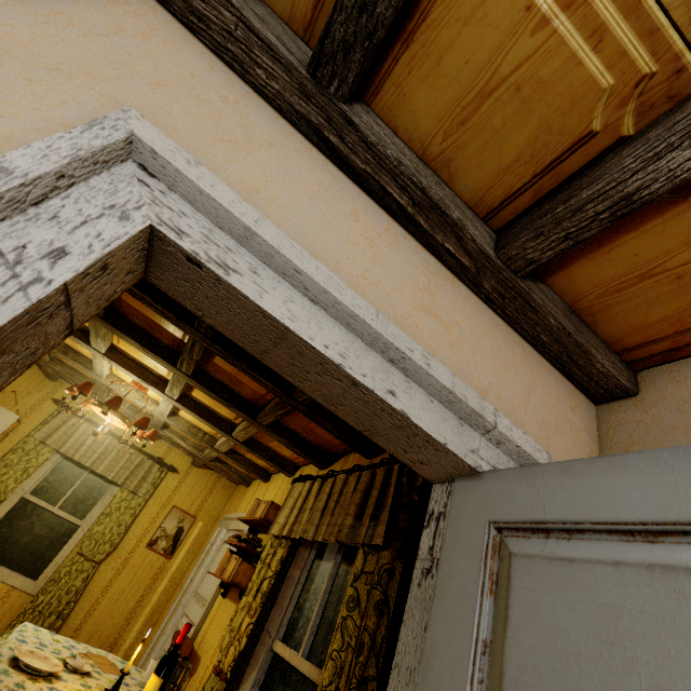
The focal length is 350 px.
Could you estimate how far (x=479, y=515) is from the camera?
3.00ft

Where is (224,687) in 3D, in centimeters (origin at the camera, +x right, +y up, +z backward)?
(-82, -232, -235)

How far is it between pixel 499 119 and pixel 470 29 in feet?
0.80

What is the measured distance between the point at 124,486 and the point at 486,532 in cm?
589

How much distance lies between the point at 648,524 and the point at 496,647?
1.27 ft

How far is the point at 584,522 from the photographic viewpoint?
2.32ft

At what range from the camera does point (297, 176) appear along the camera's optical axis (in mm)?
1095

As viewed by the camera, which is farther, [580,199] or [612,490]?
[580,199]

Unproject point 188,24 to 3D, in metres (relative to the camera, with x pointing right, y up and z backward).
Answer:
(-0.49, 1.00, -1.08)

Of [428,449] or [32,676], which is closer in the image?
[428,449]

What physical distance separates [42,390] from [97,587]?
2940mm

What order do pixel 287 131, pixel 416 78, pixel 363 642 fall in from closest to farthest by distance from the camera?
1. pixel 416 78
2. pixel 287 131
3. pixel 363 642

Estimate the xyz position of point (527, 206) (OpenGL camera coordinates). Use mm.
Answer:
(631, 482, -1199)

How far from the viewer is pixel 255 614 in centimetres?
254

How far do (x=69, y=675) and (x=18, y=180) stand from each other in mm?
2935

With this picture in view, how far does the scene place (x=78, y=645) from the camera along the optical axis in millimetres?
2607

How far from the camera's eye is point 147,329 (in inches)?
120

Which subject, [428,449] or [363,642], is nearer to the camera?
[428,449]

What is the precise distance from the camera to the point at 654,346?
54.6 inches

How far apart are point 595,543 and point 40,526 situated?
652 cm

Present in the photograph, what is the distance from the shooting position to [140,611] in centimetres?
486

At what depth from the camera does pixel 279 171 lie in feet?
3.47

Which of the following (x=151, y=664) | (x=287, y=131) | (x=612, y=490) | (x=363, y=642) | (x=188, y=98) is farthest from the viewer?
(x=151, y=664)
